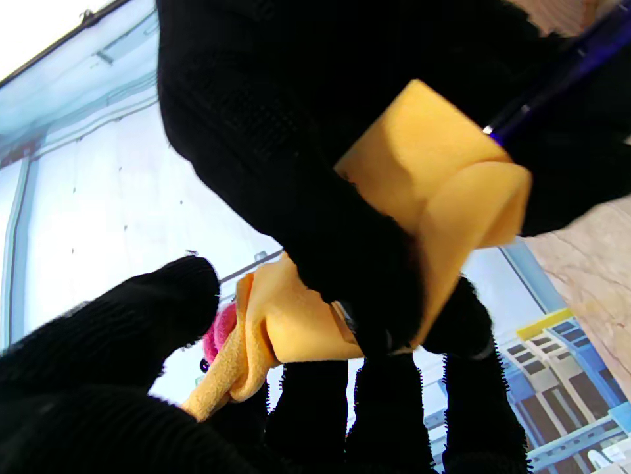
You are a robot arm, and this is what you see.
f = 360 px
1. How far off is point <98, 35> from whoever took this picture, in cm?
93.2 centimetres
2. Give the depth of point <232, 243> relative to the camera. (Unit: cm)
55.3 centimetres
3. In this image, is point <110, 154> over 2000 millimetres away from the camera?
nope
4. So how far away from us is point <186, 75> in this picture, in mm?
73 millimetres
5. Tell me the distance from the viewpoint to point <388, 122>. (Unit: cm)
8.3 centimetres
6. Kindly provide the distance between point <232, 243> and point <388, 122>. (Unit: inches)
19.4 inches
